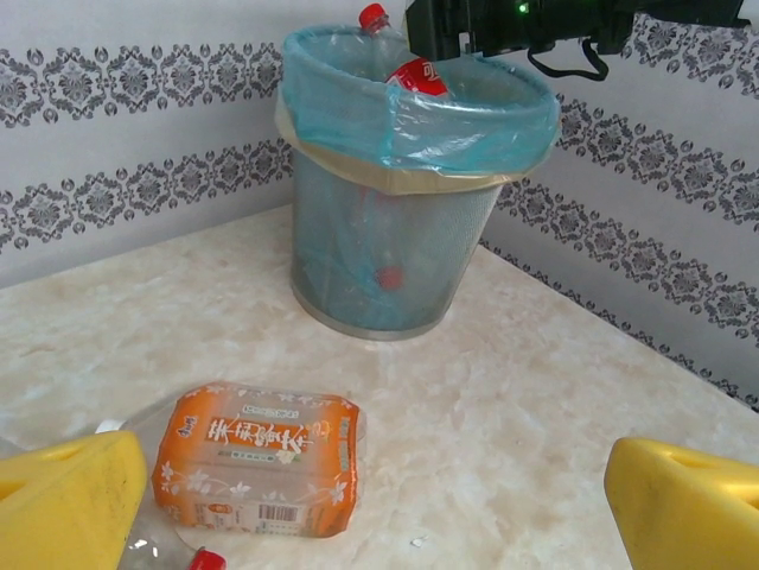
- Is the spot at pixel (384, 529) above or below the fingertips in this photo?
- below
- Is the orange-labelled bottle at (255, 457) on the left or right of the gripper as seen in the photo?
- left
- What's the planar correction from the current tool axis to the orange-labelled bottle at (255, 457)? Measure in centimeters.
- left by 8.3 centimeters / down by 17.7 centimeters
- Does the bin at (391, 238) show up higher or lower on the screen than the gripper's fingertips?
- higher
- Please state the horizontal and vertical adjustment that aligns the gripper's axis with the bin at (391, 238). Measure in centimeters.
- right by 1.6 centimeters / down by 8.3 centimeters
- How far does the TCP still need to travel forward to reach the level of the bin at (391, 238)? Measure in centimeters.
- 36.1 centimeters
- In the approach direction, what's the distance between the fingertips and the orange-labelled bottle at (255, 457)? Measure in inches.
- 6.7 inches
